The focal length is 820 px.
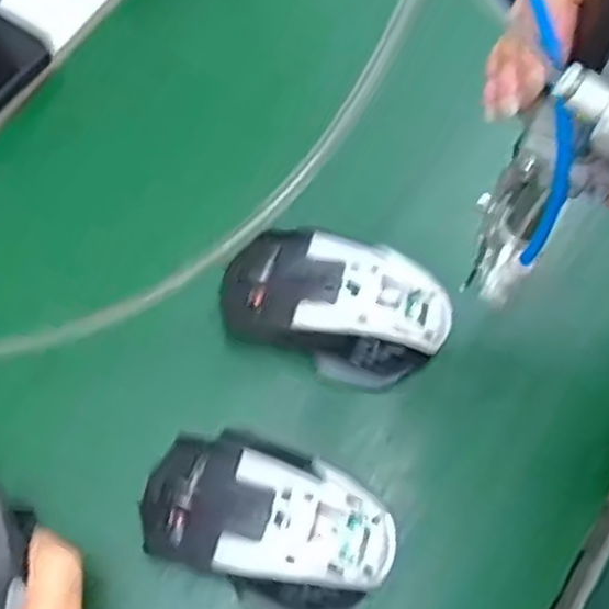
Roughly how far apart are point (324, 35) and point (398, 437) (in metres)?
0.318

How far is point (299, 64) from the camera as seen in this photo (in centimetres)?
61.6

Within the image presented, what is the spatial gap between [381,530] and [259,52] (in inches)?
14.96

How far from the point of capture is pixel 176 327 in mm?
434

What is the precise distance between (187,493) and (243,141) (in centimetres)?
34.5

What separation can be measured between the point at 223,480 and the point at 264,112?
0.347 meters

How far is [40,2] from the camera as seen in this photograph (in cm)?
51.4

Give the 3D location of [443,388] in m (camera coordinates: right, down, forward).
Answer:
(0.075, 0.045, 0.442)

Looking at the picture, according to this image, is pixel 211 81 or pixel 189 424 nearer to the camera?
pixel 189 424

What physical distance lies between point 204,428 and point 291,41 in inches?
12.63

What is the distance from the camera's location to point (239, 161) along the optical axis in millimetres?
646

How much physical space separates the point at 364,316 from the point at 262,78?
0.286 metres

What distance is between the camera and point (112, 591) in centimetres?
39.1

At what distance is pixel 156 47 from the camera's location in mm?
607

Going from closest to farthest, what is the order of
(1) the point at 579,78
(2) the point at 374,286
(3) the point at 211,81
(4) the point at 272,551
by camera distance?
(1) the point at 579,78 → (4) the point at 272,551 → (2) the point at 374,286 → (3) the point at 211,81

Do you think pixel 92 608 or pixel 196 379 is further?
pixel 196 379

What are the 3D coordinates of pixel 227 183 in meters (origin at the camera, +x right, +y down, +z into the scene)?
(-0.061, -0.095, 0.650)

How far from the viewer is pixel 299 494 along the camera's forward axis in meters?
0.367

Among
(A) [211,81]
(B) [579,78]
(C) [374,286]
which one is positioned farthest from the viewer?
(A) [211,81]

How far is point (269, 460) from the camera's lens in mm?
372

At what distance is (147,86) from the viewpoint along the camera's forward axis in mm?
616

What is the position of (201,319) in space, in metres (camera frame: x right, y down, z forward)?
(-0.055, 0.008, 0.434)
